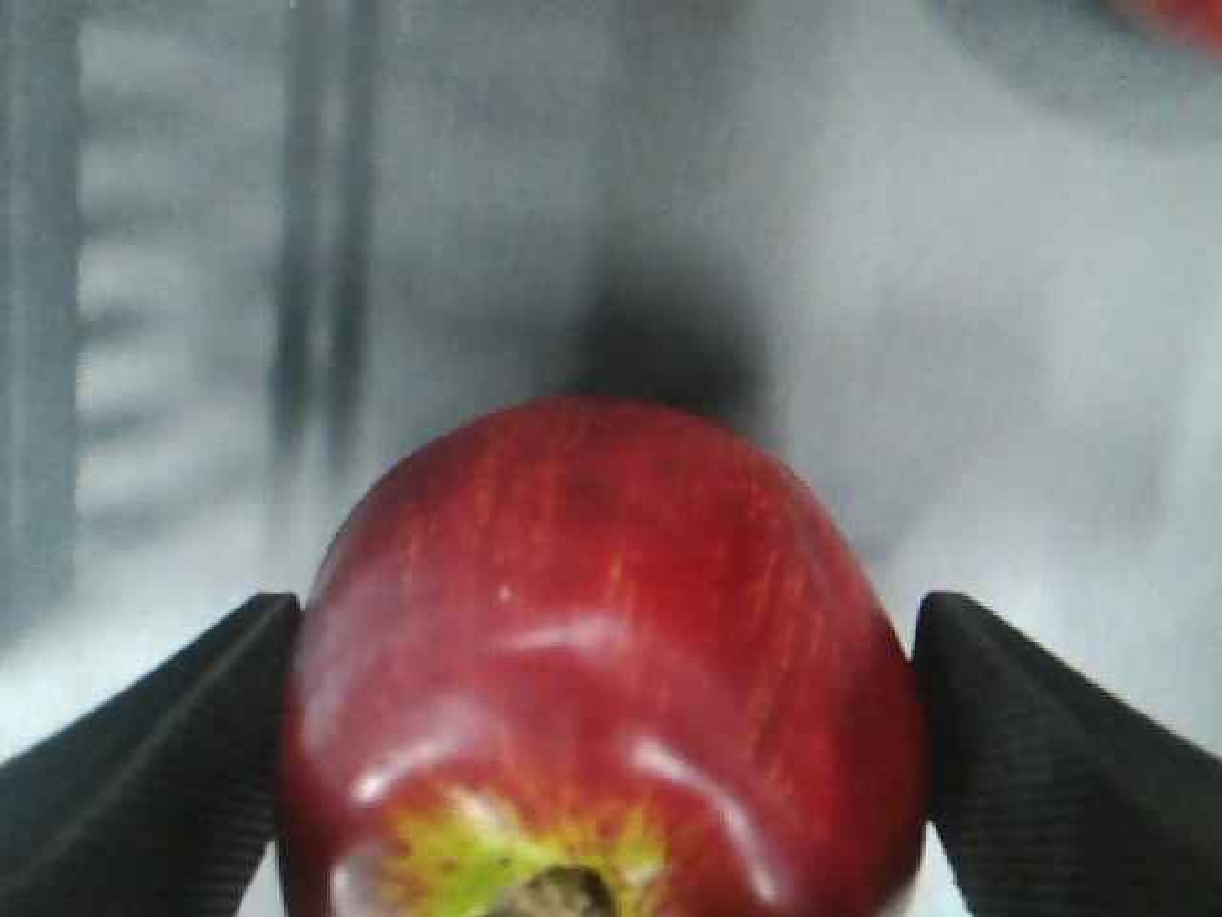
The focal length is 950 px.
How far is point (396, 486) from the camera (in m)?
0.11
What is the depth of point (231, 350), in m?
0.15
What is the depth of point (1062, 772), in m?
0.09
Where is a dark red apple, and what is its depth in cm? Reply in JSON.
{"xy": [600, 679], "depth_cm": 8.4}
